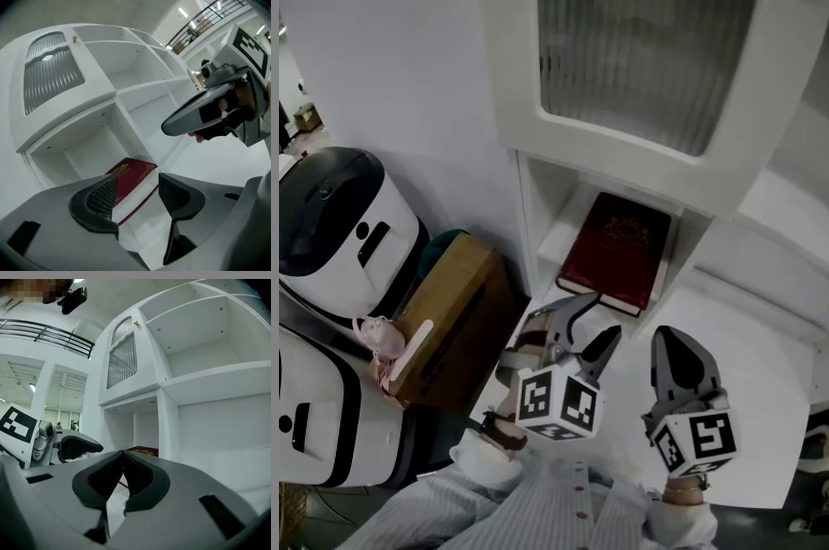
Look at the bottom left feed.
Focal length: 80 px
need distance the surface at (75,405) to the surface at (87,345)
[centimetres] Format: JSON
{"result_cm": 317.0}
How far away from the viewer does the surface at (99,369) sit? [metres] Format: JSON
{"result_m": 1.084}
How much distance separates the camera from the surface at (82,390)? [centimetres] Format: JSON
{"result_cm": 254.6}
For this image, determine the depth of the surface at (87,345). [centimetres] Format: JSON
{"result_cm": 165.5}
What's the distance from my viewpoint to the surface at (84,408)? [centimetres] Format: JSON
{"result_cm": 131.3}
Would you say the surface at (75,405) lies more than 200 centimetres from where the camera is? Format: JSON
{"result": true}
